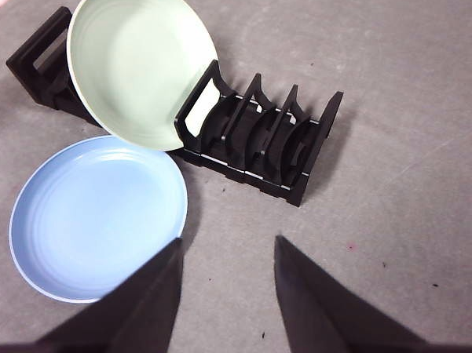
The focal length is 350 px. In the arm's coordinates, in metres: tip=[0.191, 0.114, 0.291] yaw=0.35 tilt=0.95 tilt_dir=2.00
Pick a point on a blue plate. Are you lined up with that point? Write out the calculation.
Blue plate: at (98, 215)
Going straight down, the gripper lands at: (255, 343)
Gap right in the picture: about -0.178 m
Gap up in the picture: about 0.133 m
Picture right, in the arm's axes = (cos(yaw), sin(yaw)) = (cos(0.35), sin(0.35)) = (0.939, 0.343)
Picture up, in the arm's axes = (-sin(yaw), cos(yaw)) = (-0.343, 0.939)
Move = gap right * picture right + gap up * picture up = -0.178 * (0.939, 0.343) + 0.133 * (-0.343, 0.939) = (-0.213, 0.064) m
New position = tip + move = (0.191, 0.114) + (-0.213, 0.064) = (-0.022, 0.178) m
Distance to move = sqrt((-0.213)^2 + 0.064^2) = 0.222 m
Lined up (within 0.02 m)? 0.222 >= 0.02, so no
